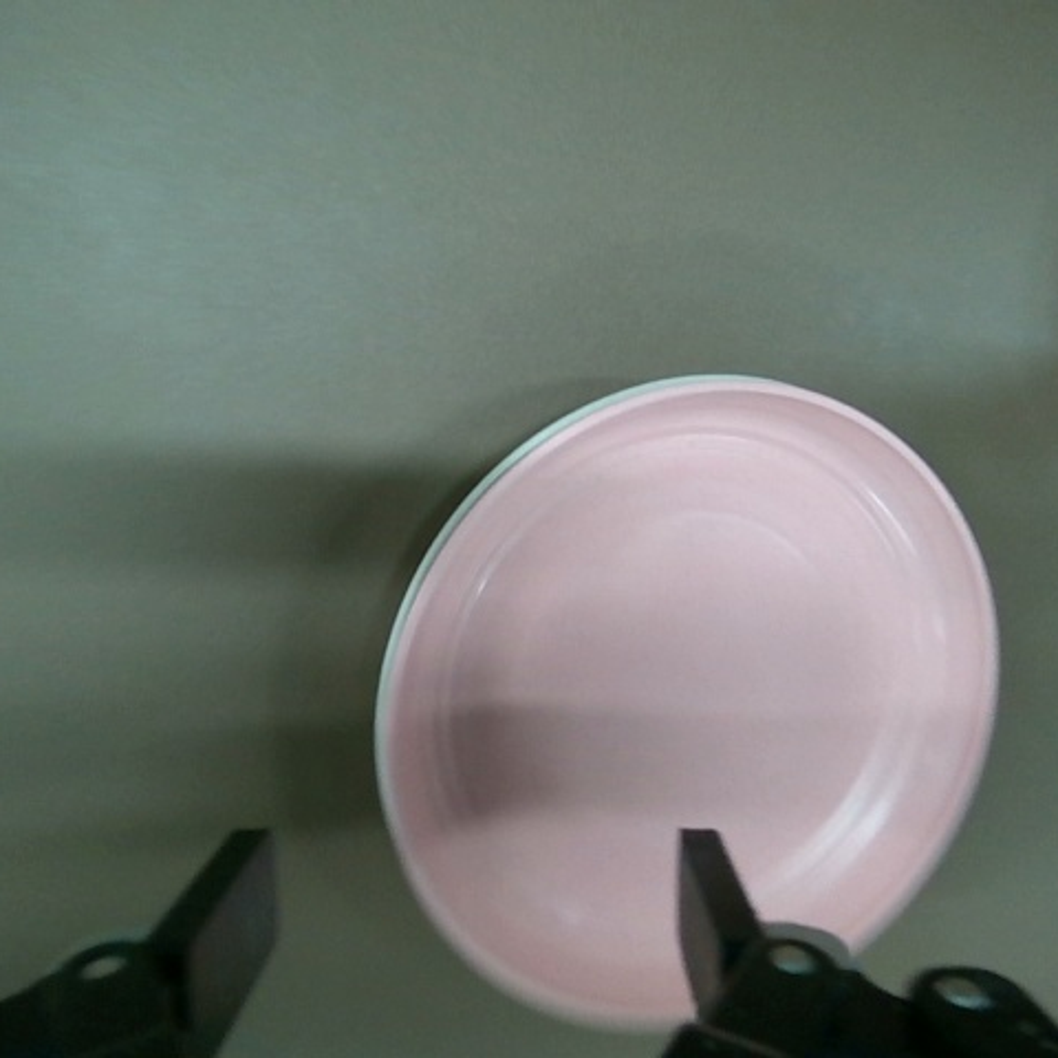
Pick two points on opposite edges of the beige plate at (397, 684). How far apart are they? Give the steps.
Actual size ≈ 20.9 cm
Edge pixels: (387, 815), (984, 570)
Size in pixels = √((984 − 387)² + (815 − 570)²) = 645 px
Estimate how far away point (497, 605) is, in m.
0.250
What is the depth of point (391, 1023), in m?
0.275
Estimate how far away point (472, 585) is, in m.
0.245
